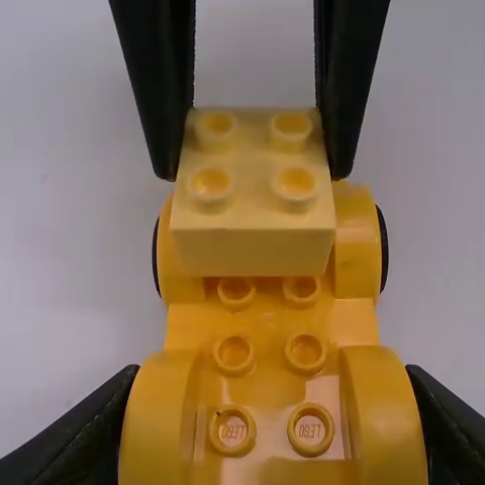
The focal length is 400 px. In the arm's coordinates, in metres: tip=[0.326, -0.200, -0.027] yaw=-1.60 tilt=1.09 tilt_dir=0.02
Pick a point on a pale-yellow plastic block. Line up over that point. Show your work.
Pale-yellow plastic block: pixel (253, 211)
Spot straight below the gripper: (267, 389)
Offset right in the picture ≈ 0.001 m
Offset up in the picture ≈ 0.023 m
Picture right, in the arm's axes = (cos(yaw), sin(yaw)) = (cos(-1.60), sin(-1.60)) = (-0.029, -1.000)
Picture up, in the arm's axes = (-sin(yaw), cos(yaw)) = (1.000, -0.029)
Move = offset right × picture right + offset up × picture up = 0.001 × (-0.029, -1.000) + 0.023 × (1.000, -0.029) = (0.023, -0.002) m
New position = tip + move = (0.326, -0.200) + (0.023, -0.002) = (0.349, -0.202) m
Length of the move = √(0.023² + (-0.002)²) = 0.023 m
Lined up before moving (within 0.02 m)? 0.023 ≥ 0.02, so no
